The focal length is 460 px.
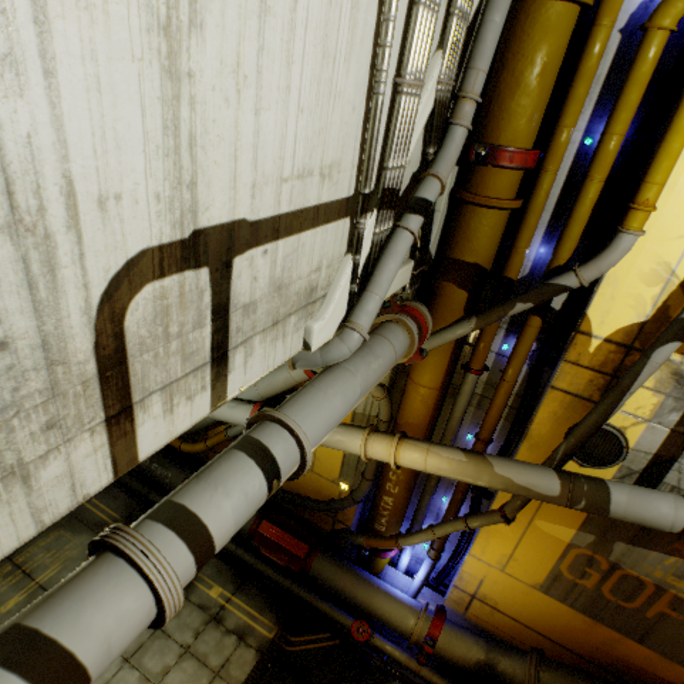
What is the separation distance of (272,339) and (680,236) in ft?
16.8

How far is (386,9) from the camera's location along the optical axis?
11.3 ft

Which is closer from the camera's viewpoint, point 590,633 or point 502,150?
point 502,150

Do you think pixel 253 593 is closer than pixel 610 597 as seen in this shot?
No

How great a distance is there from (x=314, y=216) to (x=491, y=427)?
5500 millimetres

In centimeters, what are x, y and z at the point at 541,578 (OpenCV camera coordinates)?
(363, 436, 835)

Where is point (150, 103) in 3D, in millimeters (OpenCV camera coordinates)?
(-854, -1046, 2033)

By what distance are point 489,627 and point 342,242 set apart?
9091mm

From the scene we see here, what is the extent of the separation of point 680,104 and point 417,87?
2925 mm

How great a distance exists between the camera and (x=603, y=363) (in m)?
6.62

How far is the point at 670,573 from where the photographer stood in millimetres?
7220

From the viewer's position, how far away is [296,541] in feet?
32.0

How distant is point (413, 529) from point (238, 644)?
4169 mm

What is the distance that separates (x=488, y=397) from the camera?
8076 mm

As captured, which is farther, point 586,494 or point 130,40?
point 586,494

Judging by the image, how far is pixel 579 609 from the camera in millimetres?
8207

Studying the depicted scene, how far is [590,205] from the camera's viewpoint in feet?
20.1

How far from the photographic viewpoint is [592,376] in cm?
675

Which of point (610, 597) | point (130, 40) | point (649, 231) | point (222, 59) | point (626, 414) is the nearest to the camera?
point (130, 40)

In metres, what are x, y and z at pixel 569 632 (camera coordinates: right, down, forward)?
(4.24, 5.46, 8.47)

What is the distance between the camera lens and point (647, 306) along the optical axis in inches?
242

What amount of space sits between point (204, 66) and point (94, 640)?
2800 millimetres

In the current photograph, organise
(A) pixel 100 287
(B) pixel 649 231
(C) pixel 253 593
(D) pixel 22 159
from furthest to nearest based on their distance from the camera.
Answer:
(C) pixel 253 593 > (B) pixel 649 231 > (A) pixel 100 287 > (D) pixel 22 159
